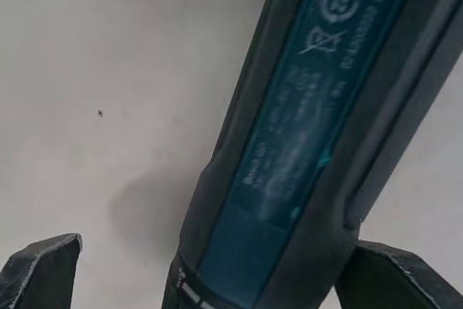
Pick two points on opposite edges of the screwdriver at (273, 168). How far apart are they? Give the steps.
Physical size ≈ 3.3 cm
Endpoints: (218, 139), (364, 218)
Size in the image = √((364 - 218)² + (218 - 139)²) = 166 px
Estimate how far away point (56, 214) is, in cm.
12.3
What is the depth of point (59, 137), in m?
0.111
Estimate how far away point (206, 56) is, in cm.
9.3
